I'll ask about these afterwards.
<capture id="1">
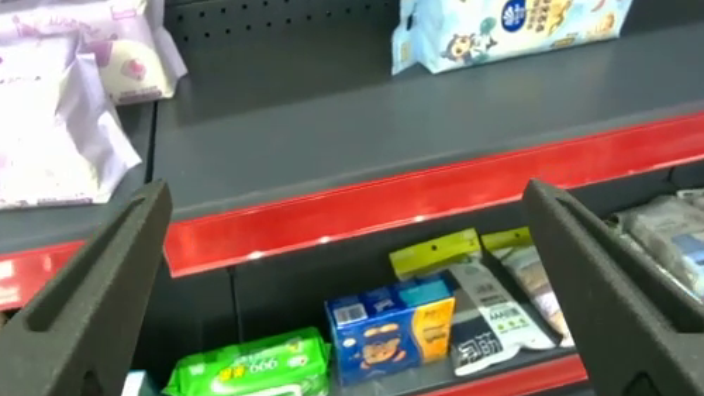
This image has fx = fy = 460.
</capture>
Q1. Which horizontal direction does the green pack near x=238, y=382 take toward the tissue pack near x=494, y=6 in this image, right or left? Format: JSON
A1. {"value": "right"}

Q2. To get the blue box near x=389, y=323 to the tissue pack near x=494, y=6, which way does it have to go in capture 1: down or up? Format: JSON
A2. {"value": "up"}

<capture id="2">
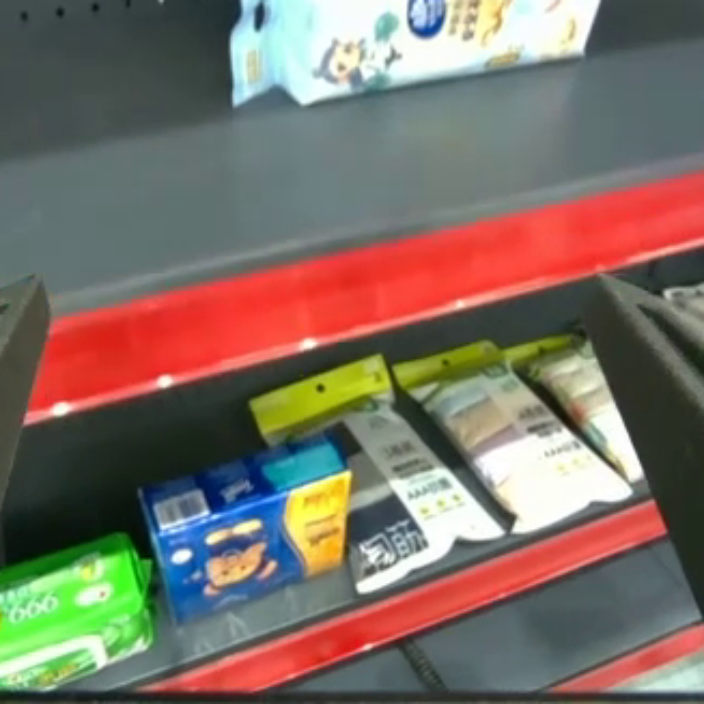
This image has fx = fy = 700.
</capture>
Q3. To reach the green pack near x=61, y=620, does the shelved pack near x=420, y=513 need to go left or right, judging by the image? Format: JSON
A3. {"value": "left"}

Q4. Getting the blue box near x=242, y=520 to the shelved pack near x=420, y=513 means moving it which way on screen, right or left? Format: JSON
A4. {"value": "right"}

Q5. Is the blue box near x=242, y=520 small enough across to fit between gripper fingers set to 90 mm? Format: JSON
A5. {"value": false}

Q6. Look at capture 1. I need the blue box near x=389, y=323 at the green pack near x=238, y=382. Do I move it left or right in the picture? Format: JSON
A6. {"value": "left"}

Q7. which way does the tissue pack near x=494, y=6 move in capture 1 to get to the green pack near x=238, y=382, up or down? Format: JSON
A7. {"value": "down"}

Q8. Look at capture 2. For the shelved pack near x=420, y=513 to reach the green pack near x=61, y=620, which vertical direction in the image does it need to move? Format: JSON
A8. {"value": "down"}

